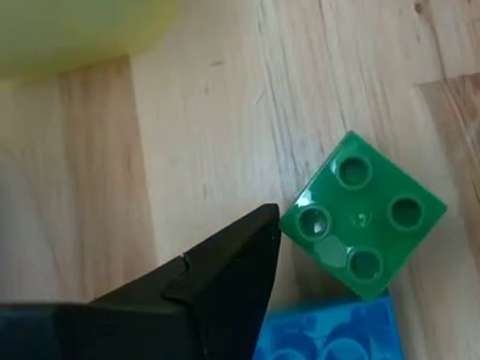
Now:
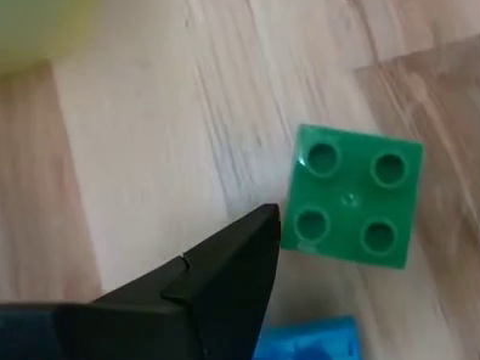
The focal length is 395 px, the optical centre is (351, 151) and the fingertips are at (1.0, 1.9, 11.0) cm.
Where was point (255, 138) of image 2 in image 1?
[318, 144]
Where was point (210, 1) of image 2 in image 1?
[285, 8]
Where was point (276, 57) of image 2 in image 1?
[344, 66]
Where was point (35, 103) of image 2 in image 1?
[112, 94]
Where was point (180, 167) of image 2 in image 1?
[243, 166]
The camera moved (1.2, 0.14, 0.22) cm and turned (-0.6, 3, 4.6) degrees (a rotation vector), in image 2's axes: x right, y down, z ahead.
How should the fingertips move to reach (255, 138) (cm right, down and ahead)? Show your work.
Same point in image 1: (318, 144)
Lens distortion: small
Without the rotation = (318, 144) rotated by (0.6, -3, -4.6) degrees = (296, 143)
Shift in x = 296 - 255 = 41 px
Pixels from centre = 296 - 351 = -55 px
Depth = (focal length · move right - pixels from centre · move ahead) / shift = (395 · 1.2 - (-55) · 0.22) / 41 = (474 - (-12.1)) / 41 = 486.1 / 41 = 11.9 cm
Right of the camera = (x - centre x) · depth / focal length = (255 - 351) · 11.9 / 395 = -2.9 cm
Down from the camera = (y - centre y) · depth / focal length = (138 - 151) · 11.9 / 395 = -0.4 cm
Offset = (right, down, depth) - fingertips = (-2.9, -0.4, 11.9) - (1.0, 1.9, 11.0) = (-3.9, -2.3, 0.9) cm
If I closed now, would that point be between the fingertips? no
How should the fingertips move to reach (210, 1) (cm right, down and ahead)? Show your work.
Same point in image 1: (285, 8)
Lens distortion: small
Without the rotation = (285, 8) rotated by (0.6, -3, -4.6) degrees = (252, 8)
Shift in x = 252 - 210 = 42 px
Pixels from centre = 252 - 351 = -99 px
Depth = (focal length · move right - pixels from centre · move ahead) / shift = (395 · 1.2 - (-99) · 0.22) / 42 = (474 - (-21.78)) / 42 = 495.78 / 42 = 11.8 cm
Right of the camera = (x - centre x) · depth / focal length = (210 - 351) · 11.8 / 395 = -4.2 cm
Down from the camera = (y - centre y) · depth / focal length = (1 - 151) · 11.8 / 395 = -4.5 cm
Offset = (right, down, depth) - fingertips = (-4.2, -4.5, 11.8) - (1.0, 1.9, 11.0) = (-5.2, -6.4, 0.8) cm
If I closed now, would that point be between the fingertips? no
